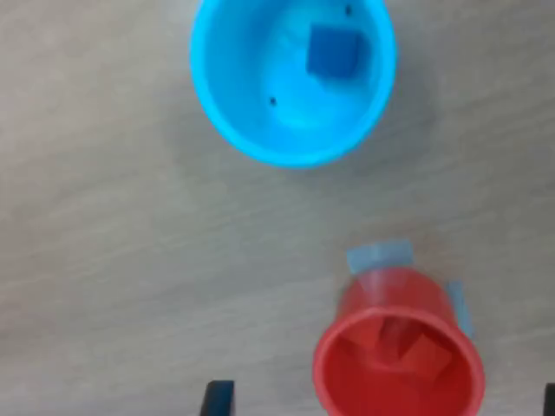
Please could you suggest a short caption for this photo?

Two colourful containers seen from above

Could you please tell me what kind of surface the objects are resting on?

A greyish-brown, wood-grain surface

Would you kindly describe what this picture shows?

A blurry view from above shows a blue round container with a blue cube inside and a red cup with red pieces inside, with bits of blue tape beside the cup and dark gripper tips at the edge.

Please determine how far apart the red cup @ <397, 364> and the point at <42, 54> are. Use centimetres.

Approximately 32.4 centimeters

